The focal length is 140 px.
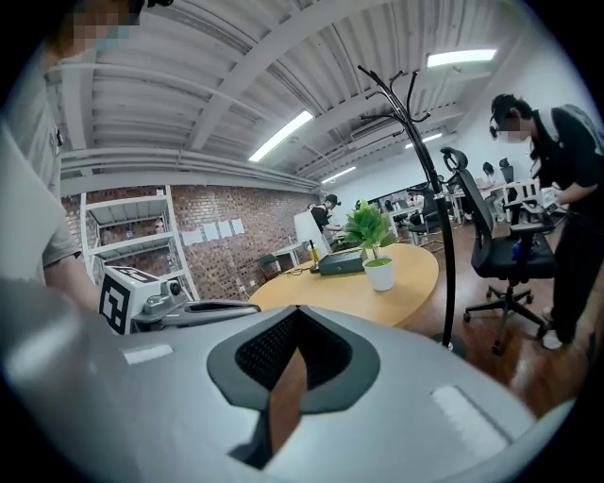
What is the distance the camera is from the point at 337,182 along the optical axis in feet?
16.660

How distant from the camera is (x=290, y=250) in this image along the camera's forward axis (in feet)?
9.406

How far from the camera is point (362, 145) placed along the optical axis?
3.061 metres

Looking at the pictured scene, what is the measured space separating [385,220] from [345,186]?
5144mm

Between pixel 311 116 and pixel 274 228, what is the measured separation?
2.465m

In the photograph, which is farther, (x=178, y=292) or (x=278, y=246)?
(x=278, y=246)

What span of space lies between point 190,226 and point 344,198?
15.980ft

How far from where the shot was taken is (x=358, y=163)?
177.81 inches

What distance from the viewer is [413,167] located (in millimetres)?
3694

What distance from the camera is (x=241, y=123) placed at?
71.83 inches

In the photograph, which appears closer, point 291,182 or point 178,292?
point 178,292

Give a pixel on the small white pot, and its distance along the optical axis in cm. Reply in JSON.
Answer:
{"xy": [379, 274], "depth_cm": 41.4}

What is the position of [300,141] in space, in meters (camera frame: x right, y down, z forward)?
(0.023, -1.874, 2.482)

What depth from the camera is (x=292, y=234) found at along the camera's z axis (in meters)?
3.920

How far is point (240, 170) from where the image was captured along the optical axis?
2493 millimetres

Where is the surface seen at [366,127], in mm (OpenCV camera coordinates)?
(1435, -2367, 2456)

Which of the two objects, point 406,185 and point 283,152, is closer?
point 283,152

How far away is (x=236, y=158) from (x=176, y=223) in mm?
1825
